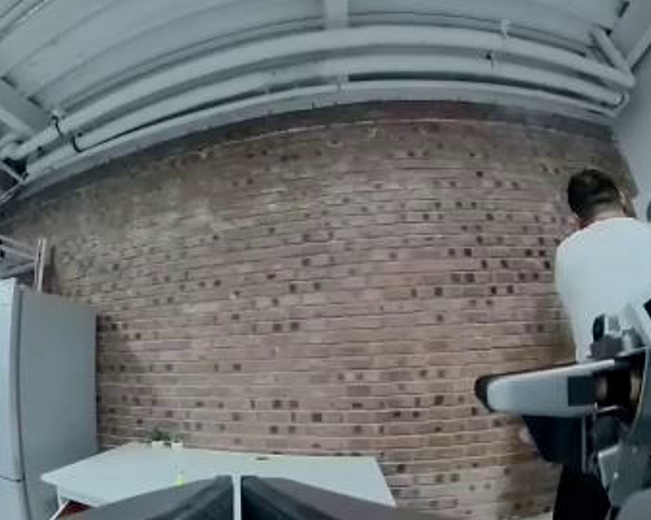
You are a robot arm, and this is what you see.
- the bench located at (289, 468) depth from viewpoint (inches): 36.2
- the brick wall located at (386, 291) compared to the point at (361, 420), nearer: point at (361, 420)
